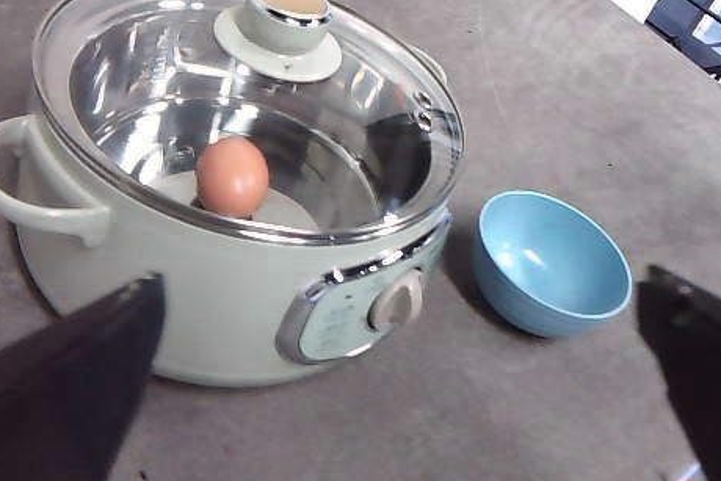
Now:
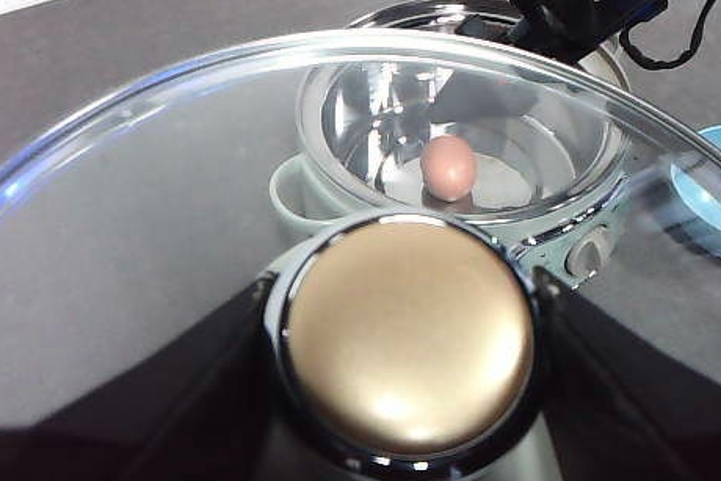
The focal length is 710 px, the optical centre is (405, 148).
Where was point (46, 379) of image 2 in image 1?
out of view
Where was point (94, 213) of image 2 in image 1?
out of view
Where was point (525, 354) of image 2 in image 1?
moved
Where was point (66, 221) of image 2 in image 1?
out of view
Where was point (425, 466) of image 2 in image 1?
moved
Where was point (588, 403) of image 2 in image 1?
on the gripper
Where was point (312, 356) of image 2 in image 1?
moved
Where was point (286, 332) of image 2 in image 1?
moved
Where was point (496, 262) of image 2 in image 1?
moved
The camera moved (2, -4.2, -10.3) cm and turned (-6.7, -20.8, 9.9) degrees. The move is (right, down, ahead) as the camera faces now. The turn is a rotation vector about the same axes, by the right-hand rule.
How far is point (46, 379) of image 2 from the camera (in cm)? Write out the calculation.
Same point in image 1: out of view, so can't triangulate
Depth by eye ≈ 15.8 cm
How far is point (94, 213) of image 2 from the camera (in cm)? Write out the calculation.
Same point in image 1: out of view, so can't triangulate
Depth by eye ≈ 17.2 cm
